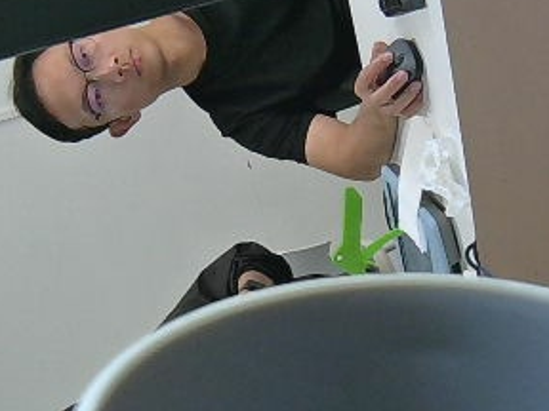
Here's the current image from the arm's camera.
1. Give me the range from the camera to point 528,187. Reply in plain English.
From the viewpoint of this photo, point 528,187 is 0.637 m away.
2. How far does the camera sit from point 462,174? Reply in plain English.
Looking through the camera, point 462,174 is about 1.105 m away.
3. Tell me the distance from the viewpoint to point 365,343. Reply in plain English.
The camera sees point 365,343 at a depth of 0.149 m.
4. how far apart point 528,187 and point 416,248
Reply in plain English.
Taking depth into account, point 528,187 and point 416,248 are 0.693 m apart.
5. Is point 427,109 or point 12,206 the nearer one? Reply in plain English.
From the camera's viewpoint, the closer of point 427,109 and point 12,206 is point 427,109.
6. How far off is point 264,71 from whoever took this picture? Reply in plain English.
The estimated depth of point 264,71 from the camera is 1.576 m.
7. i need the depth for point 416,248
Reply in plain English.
Point 416,248 sits 1.325 m from the camera.
